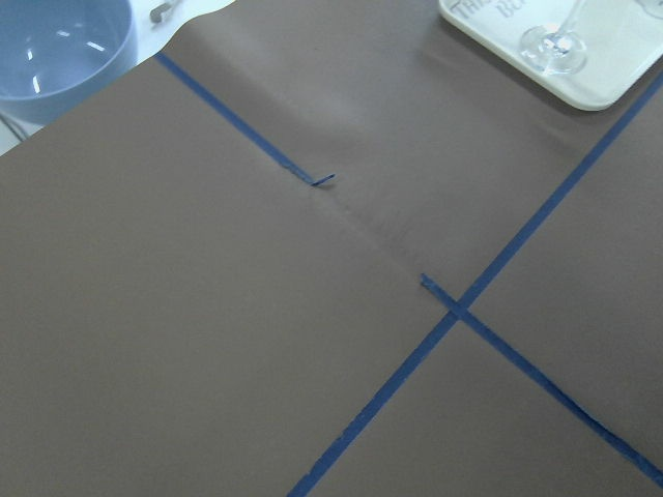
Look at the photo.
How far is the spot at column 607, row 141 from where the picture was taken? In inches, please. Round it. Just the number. 18
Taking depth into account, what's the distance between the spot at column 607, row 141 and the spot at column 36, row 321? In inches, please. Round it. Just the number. 21
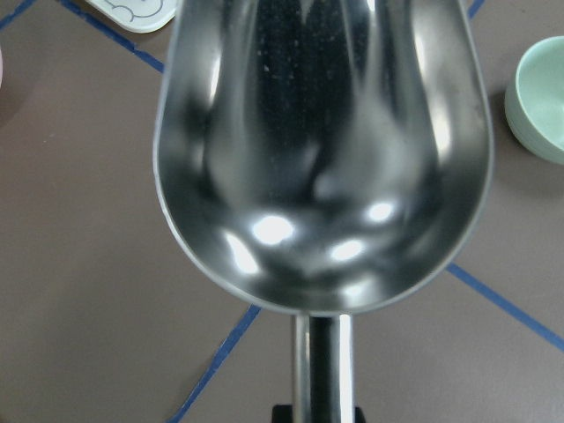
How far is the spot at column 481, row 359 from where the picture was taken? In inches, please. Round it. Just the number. 15
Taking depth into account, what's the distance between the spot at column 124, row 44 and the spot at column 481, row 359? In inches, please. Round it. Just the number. 19
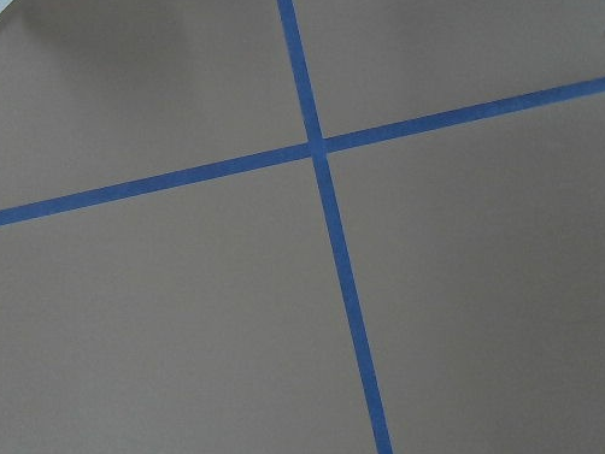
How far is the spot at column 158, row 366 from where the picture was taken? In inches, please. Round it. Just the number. 15
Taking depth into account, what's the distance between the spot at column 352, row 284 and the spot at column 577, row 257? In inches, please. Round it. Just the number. 6
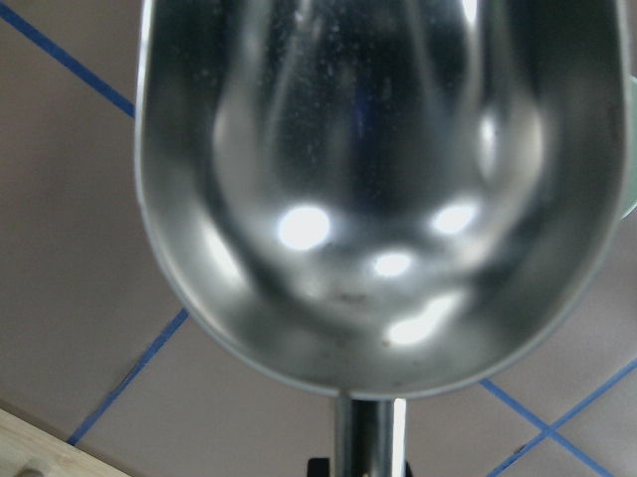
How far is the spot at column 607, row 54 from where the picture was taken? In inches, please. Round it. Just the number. 3
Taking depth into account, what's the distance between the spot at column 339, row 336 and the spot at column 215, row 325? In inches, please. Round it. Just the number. 1
